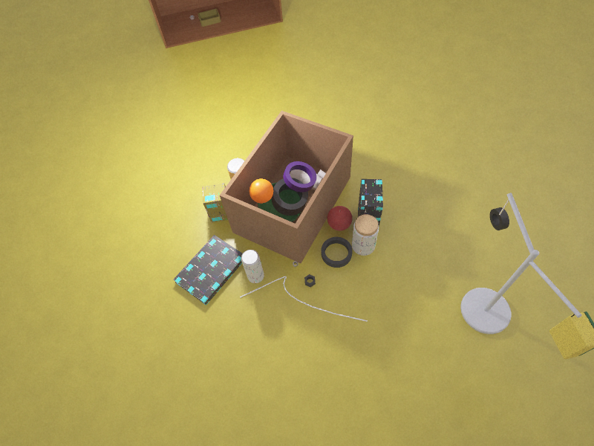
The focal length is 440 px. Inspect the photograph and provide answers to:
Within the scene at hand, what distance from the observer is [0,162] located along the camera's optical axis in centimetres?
172.2

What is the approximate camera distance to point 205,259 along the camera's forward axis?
4.678ft

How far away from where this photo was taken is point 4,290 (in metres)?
1.434

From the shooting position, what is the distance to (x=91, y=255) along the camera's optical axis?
1.484m

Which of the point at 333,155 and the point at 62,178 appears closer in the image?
the point at 333,155

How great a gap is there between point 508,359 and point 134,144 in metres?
1.483

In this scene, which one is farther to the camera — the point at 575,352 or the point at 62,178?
the point at 62,178

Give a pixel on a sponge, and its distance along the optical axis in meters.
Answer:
(574, 335), 0.923 meters

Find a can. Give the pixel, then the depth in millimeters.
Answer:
(252, 266), 1292 millimeters

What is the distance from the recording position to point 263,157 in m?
1.462

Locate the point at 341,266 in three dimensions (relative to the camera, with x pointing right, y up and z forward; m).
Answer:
(0.142, -0.138, 1.407)

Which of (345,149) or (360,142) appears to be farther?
(360,142)

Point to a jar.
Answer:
[364,234]

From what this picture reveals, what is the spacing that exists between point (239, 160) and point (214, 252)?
322mm

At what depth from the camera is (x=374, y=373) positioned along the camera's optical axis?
1236 millimetres

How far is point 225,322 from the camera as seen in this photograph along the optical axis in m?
1.337

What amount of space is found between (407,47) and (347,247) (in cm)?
103.6

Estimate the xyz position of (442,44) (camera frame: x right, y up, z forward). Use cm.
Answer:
(63.6, 77.8, 193.6)

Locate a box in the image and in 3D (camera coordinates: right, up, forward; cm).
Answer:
(370, 198), at (22.2, 7.3, 133.6)

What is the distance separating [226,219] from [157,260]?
0.263 metres

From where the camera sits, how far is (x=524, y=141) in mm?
1631
